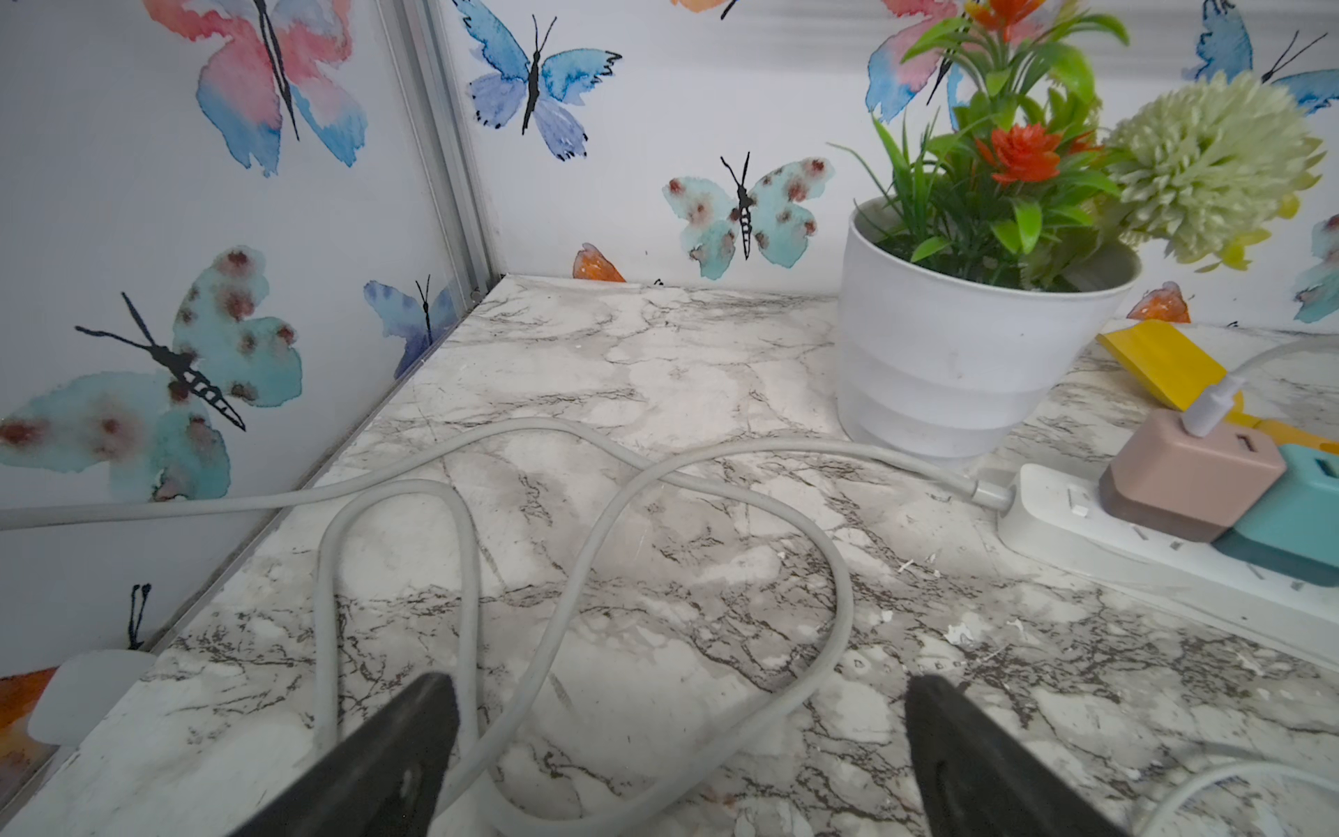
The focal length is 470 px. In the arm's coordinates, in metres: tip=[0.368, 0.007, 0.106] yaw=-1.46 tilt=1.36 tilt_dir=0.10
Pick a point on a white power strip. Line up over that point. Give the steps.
White power strip: at (1057, 527)
Spot straight below the gripper: (670, 833)
Offset right in the picture ≈ 0.181 m
Offset up in the picture ≈ 0.101 m
Picture right, in the arm's axes = (cos(yaw), sin(yaw)) = (cos(-1.46), sin(-1.46)) = (0.111, -0.994)
Picture up, in the arm's axes = (-sin(yaw), cos(yaw)) = (0.994, 0.111)
Move = offset right × picture right + offset up × picture up = 0.181 × (0.111, -0.994) + 0.101 × (0.994, 0.111) = (0.120, -0.169) m
Goal = tip + move = (0.368, 0.007) + (0.120, -0.169) = (0.488, -0.162) m
Distance to move = √(0.120² + (-0.169)²) = 0.207 m
Already lined up (within 0.02 m)? 0.207 ≥ 0.02, so no
